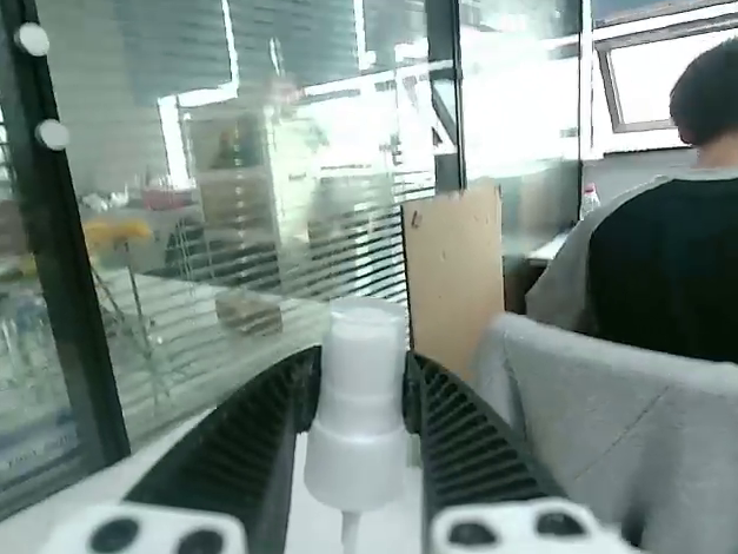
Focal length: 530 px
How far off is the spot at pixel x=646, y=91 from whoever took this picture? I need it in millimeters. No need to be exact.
Estimated at 2343 millimetres.
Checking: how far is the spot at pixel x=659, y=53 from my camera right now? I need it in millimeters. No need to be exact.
Its depth is about 2259 millimetres.
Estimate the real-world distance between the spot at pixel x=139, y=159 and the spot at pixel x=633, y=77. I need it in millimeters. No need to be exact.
Roughly 2316 millimetres.
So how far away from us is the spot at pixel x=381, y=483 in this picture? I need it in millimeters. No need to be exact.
Depth: 135 millimetres.
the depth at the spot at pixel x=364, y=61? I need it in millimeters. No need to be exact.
Its depth is about 1114 millimetres.
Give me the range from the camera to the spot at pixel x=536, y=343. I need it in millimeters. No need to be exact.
Maybe 566 millimetres.
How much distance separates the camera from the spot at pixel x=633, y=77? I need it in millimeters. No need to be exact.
Approximately 2355 millimetres.
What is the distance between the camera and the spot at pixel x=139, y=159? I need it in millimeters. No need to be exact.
I'd estimate 746 millimetres.
